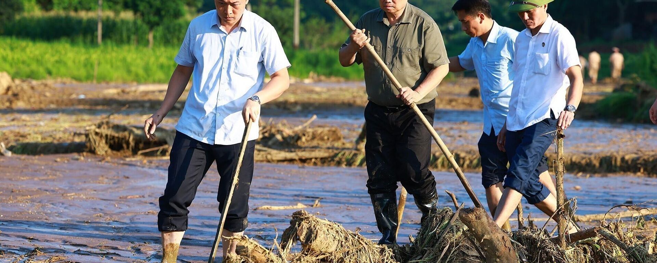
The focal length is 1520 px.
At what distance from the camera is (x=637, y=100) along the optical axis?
1166 inches

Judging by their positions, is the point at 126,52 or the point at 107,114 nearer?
the point at 107,114

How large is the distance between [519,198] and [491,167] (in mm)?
1051

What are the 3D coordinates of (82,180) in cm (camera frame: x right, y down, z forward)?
(-241, 48, 1489)

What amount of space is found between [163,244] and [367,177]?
27.2ft

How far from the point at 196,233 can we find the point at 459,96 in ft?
109

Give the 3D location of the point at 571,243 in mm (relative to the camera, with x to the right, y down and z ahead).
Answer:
(1289, 591, 8047)

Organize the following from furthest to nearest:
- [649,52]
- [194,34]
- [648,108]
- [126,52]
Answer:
[126,52] > [649,52] > [648,108] > [194,34]

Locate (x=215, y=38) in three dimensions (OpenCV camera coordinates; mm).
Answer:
(-576, -472, 7711)

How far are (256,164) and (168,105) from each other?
9881 mm

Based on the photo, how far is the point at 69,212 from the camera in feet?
38.6

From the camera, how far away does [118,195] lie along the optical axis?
13391 mm

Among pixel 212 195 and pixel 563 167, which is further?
pixel 212 195

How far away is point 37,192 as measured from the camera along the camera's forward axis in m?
13.3

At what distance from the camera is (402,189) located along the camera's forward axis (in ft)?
31.7

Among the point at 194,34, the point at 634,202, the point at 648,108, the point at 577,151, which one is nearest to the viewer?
the point at 194,34

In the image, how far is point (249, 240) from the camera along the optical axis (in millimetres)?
6848

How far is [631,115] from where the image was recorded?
29.4m

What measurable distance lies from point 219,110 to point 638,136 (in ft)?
54.2

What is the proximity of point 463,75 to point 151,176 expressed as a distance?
60745 millimetres

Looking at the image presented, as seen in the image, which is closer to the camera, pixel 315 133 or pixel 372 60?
pixel 372 60

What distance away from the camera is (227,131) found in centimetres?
764

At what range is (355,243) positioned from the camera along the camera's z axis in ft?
24.9
